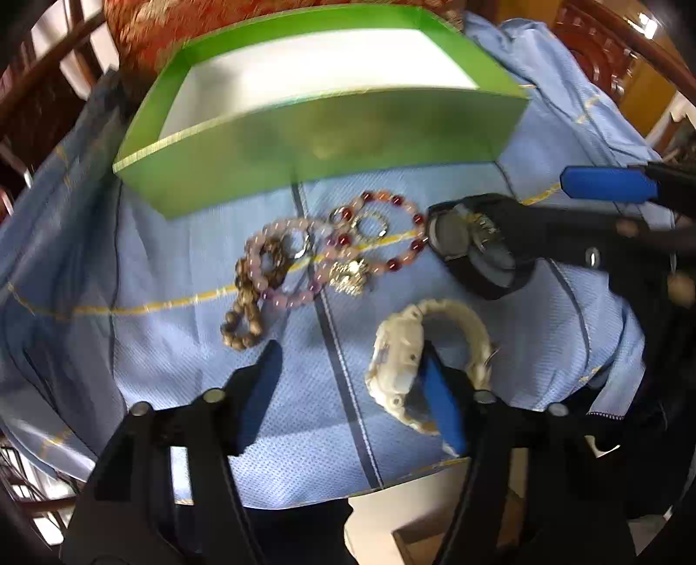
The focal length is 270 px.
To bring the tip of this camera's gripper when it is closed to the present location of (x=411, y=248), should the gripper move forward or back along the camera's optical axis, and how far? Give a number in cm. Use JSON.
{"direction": "forward", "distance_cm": 2.7}

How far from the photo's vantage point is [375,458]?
0.11 metres

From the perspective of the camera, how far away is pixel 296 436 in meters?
0.12

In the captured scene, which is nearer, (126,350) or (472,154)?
(126,350)

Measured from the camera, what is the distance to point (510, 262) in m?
0.15

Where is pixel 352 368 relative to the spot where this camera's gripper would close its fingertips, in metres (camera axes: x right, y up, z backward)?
(0.002, -0.013, -0.003)

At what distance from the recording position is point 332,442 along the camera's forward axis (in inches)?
4.62

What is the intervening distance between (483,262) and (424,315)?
6.5cm

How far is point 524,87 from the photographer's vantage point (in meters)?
0.22

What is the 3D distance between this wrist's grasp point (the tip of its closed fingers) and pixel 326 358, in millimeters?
15

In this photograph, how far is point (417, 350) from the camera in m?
0.10

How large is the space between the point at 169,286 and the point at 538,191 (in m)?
0.29

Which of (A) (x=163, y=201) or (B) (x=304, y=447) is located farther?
(A) (x=163, y=201)

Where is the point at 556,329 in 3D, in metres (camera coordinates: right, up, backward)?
(0.134, -0.034, -0.131)

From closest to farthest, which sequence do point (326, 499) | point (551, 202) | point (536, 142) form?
point (326, 499) → point (551, 202) → point (536, 142)

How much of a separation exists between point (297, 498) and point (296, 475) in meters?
0.02

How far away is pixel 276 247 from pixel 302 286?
28 millimetres

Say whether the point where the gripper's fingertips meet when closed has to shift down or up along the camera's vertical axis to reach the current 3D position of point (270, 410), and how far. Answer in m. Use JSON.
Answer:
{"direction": "down", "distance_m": 0.036}

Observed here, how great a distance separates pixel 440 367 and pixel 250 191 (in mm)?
157

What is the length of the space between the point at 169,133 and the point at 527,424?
29.0 centimetres

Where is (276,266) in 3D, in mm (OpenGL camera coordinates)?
(-41, 6, -151)

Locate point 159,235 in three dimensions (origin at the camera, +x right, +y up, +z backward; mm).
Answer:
(-141, 31, -163)

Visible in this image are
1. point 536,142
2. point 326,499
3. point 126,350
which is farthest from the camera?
point 536,142

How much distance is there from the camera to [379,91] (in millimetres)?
112

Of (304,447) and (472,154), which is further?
(472,154)

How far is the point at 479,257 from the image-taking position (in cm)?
15.4

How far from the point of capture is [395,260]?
0.501 feet
